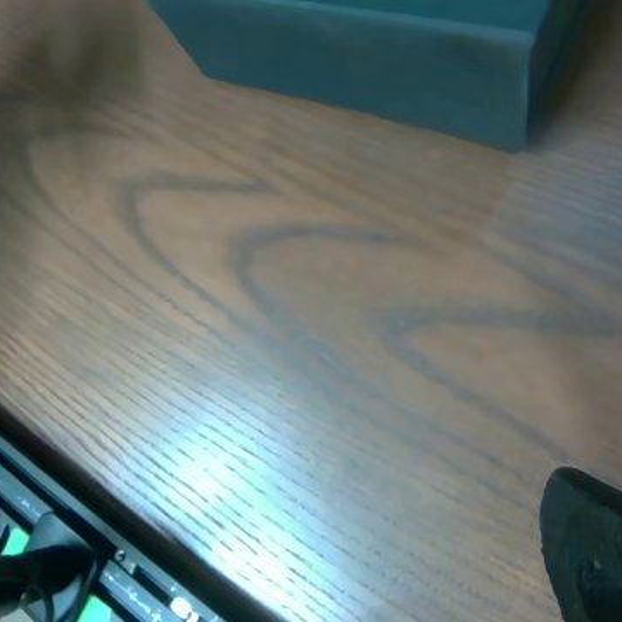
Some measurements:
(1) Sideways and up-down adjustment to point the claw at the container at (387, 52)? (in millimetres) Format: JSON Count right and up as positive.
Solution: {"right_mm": 55, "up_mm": 72}
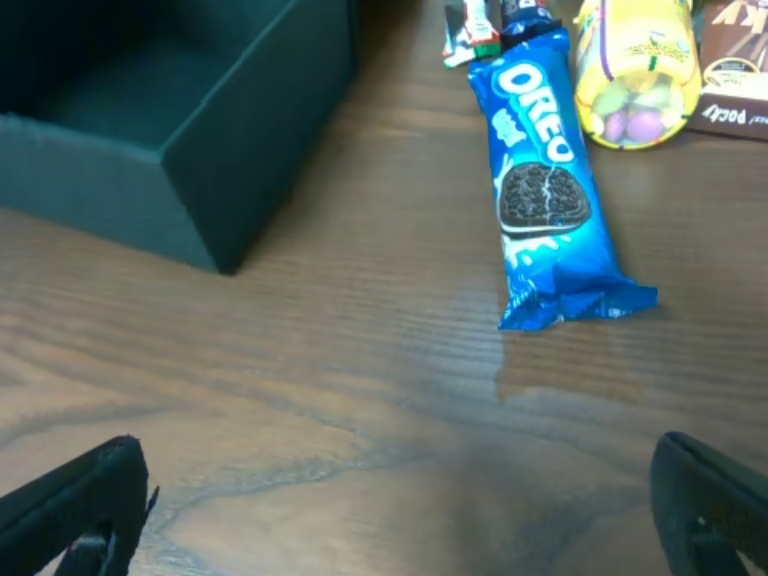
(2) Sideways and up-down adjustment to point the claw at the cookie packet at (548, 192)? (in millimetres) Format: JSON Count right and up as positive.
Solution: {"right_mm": 63, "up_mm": 18}
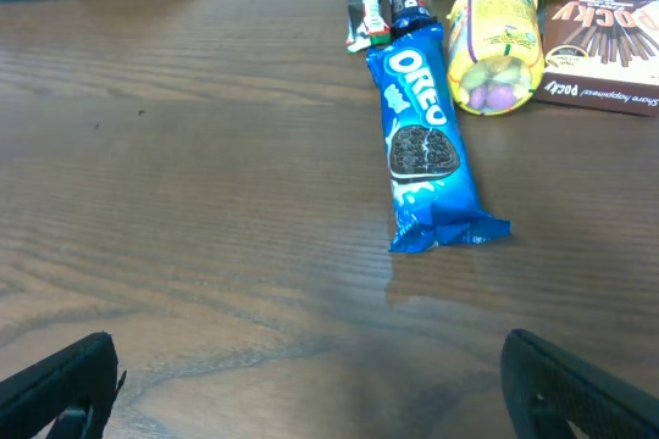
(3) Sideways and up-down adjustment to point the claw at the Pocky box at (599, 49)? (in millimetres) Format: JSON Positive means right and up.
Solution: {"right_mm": 193, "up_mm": 65}
